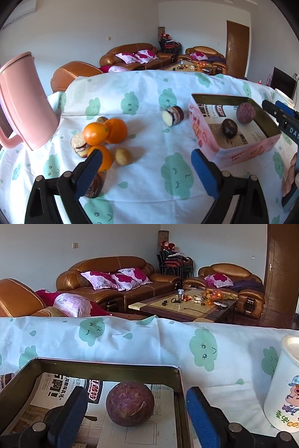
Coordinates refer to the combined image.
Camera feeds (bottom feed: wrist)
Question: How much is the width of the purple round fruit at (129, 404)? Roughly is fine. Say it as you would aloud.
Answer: Five centimetres.

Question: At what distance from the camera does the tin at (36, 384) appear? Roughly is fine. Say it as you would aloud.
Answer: Twenty-four centimetres.

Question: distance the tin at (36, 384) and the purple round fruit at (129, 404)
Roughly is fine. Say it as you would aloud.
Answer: Fifteen centimetres.

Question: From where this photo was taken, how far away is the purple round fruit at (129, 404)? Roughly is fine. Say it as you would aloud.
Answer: Seventeen centimetres.

